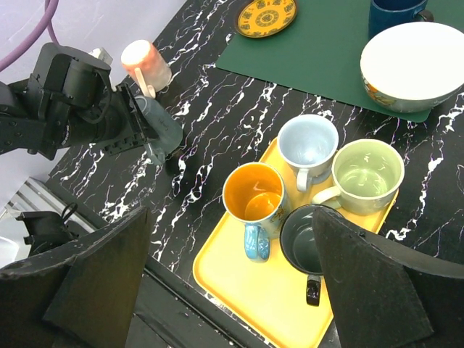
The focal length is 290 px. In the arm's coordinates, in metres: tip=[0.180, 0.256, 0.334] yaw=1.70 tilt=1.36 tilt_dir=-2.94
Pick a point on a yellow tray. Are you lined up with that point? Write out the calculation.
Yellow tray: at (264, 293)
Going straight down, the gripper lands at: (303, 283)
Error right in the picture ≈ -0.059 m
Error up in the picture ≈ -0.012 m
Picture right, in the arm's axes = (cos(yaw), sin(yaw)) = (cos(1.70), sin(1.70)) = (-0.129, 0.992)
Picture up, in the arm's axes = (-sin(yaw), cos(yaw)) = (-0.992, -0.129)
Move = error right · picture right + error up · picture up = -0.059 · (-0.129, 0.992) + (-0.012) · (-0.992, -0.129) = (0.020, -0.057) m
Goal = tip + move = (0.180, 0.256) + (0.020, -0.057) = (0.200, 0.199) m
Length of the move = √(0.020² + (-0.057)²) = 0.060 m
Lined up (within 0.02 m)? 0.060 ≥ 0.02, so no
